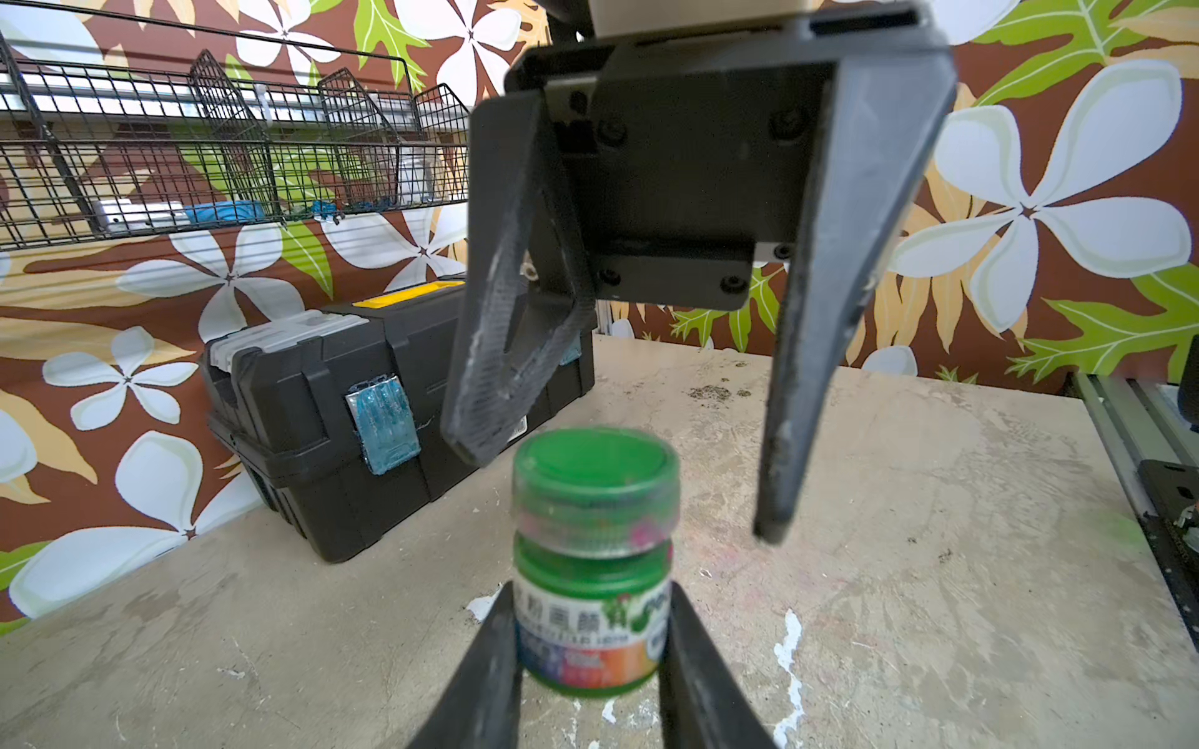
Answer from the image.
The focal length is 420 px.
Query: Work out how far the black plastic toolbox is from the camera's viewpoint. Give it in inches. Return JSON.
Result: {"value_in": 12.5}
